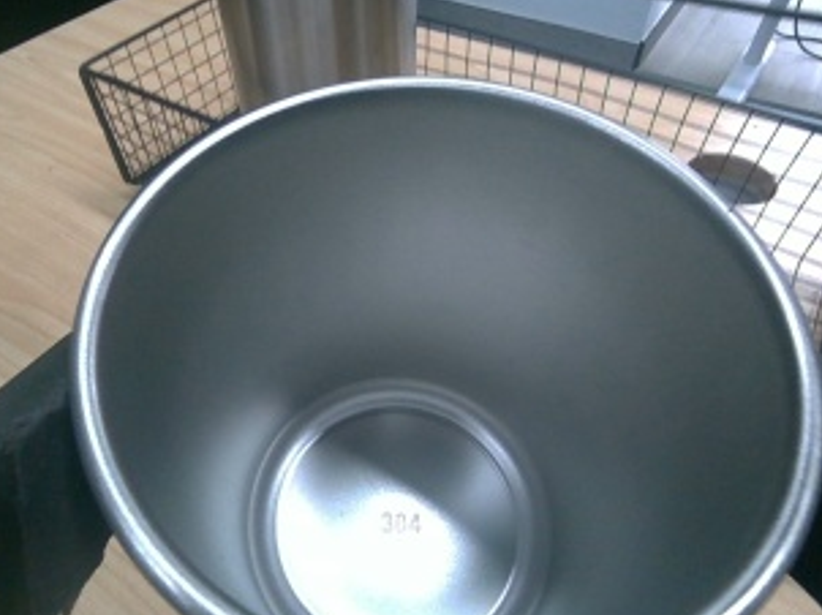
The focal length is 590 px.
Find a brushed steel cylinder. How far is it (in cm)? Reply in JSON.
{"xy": [450, 401], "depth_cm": 12.1}
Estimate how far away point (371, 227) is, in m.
0.10
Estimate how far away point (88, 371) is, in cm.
6.3
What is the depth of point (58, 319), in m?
0.30
